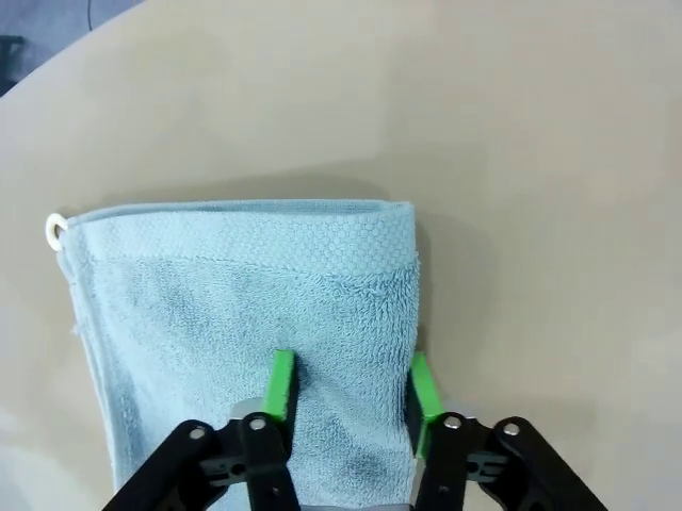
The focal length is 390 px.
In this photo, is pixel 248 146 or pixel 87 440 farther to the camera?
pixel 87 440

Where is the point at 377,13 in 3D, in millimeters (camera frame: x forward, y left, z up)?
(128, -14, 98)

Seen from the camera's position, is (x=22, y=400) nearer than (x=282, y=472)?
No

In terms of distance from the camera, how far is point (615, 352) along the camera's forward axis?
13.7 centimetres

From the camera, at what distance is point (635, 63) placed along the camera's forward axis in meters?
0.110

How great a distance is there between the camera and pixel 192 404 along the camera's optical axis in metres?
0.158

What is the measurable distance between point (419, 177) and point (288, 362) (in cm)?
8.2

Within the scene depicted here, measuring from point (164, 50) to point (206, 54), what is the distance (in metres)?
0.025

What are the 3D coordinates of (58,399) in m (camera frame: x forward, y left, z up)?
(0.215, 0.209, -0.099)

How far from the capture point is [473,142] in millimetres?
132

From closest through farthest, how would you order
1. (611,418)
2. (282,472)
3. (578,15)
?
(282,472), (578,15), (611,418)

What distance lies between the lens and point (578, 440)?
14.8cm

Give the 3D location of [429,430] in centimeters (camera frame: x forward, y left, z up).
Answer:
(9.9, -2.4, -4.6)

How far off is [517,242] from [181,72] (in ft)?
0.522

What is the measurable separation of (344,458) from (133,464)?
12.4cm

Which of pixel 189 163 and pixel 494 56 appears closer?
pixel 494 56

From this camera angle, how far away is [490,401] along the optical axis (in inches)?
5.99

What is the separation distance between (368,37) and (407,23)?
0.016 metres

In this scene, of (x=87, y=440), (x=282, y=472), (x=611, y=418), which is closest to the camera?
(x=282, y=472)

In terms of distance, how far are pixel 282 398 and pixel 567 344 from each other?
11.6cm

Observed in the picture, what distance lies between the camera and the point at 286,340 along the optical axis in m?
0.138

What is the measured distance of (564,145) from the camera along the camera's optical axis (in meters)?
0.125

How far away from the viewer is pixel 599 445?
146mm
